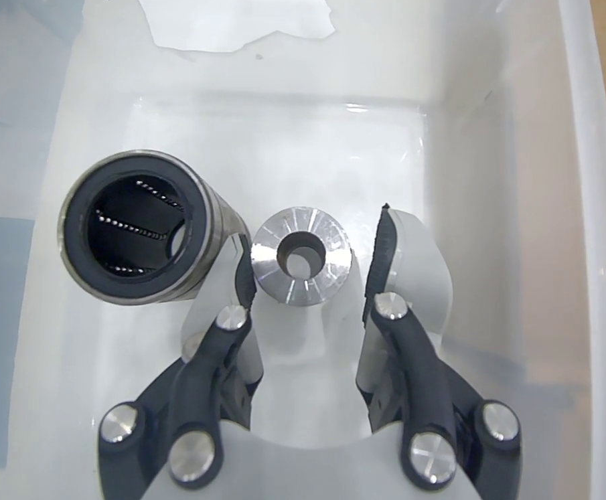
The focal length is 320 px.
<question>Range to the larger linear bearing at (134,225)?
A) 13.0 cm B) 7.5 cm</question>
<answer>A</answer>
<question>Does the spot at pixel (361,418) appear closer to the camera than the small silver metal bushing at (319,278) in this picture?
A) No B) Yes</question>
<answer>A</answer>
<question>Does the spot at pixel (264,3) fall at a range of less than 20 cm from the camera?
A) No B) Yes</question>
<answer>B</answer>
<question>Estimate the camera's range to the spot at pixel (48,26).
A) 12.8 cm B) 6.3 cm C) 9.0 cm</question>
<answer>A</answer>
